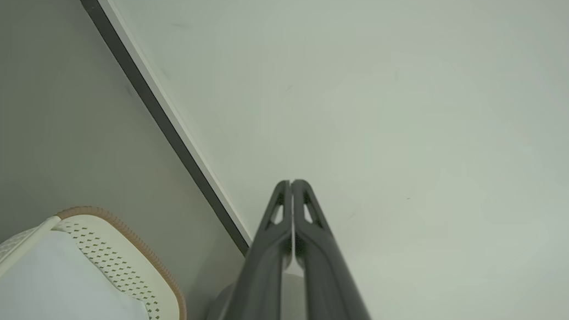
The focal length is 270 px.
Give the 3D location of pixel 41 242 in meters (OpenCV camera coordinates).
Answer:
(-0.338, 0.115, 0.359)

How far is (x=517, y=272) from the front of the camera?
0.85 meters

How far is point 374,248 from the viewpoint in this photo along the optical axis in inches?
35.20

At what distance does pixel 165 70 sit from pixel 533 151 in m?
0.93

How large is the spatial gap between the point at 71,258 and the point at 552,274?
131.5 centimetres

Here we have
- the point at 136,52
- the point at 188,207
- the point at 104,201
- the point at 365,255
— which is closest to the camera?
the point at 104,201

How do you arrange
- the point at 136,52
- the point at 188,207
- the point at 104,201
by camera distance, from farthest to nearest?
the point at 188,207, the point at 136,52, the point at 104,201

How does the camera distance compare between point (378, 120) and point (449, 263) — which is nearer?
point (378, 120)

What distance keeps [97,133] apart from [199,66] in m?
0.27

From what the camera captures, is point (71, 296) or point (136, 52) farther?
point (136, 52)

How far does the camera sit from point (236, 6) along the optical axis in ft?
1.85

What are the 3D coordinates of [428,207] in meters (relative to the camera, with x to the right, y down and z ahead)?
(0.422, 0.138, 0.775)

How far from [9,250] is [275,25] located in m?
0.56

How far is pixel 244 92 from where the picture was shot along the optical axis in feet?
2.18

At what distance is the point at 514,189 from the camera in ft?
2.30

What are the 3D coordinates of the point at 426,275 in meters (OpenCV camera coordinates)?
(0.504, 0.408, 0.926)

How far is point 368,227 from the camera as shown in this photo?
849 millimetres

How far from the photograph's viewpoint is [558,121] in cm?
59.2

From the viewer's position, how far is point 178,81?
2.197ft

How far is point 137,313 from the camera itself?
0.47 metres

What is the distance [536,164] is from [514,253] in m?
0.34

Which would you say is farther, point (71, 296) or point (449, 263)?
point (449, 263)

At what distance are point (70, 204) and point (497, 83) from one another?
893 millimetres
